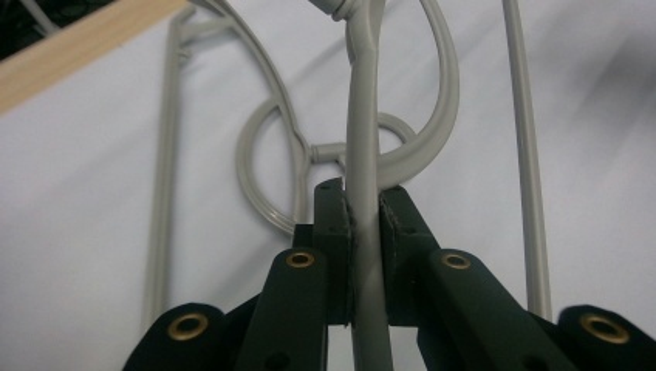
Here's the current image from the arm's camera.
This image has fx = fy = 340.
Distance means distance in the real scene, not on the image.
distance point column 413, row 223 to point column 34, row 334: 236mm
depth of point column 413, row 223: 80mm
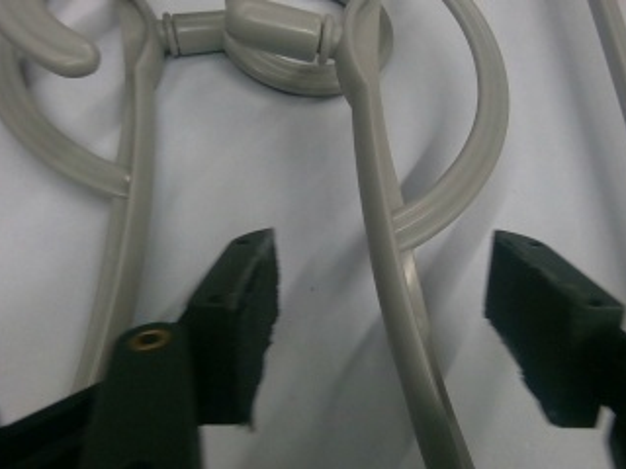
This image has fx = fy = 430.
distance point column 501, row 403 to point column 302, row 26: 116mm
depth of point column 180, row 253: 125mm
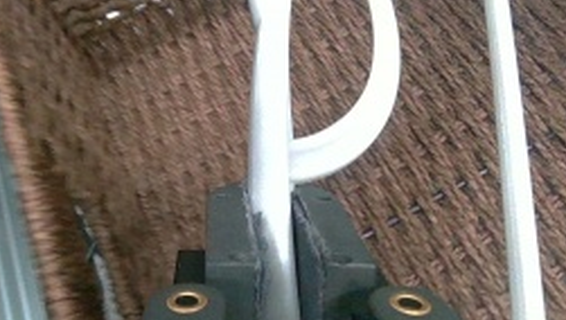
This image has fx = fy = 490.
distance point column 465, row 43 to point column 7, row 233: 1000mm
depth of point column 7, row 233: 971mm
